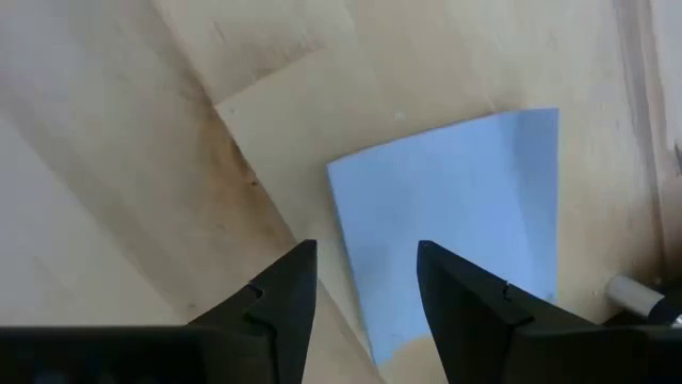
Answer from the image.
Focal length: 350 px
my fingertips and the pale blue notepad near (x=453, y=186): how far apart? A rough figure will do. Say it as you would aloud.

Three centimetres

